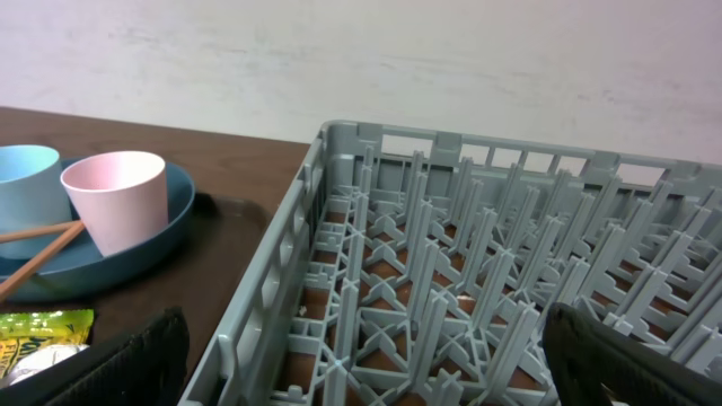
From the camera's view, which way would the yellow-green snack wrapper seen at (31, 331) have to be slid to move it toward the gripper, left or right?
right
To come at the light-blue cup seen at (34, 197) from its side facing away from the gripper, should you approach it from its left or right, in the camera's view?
left
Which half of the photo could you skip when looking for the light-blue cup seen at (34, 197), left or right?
right
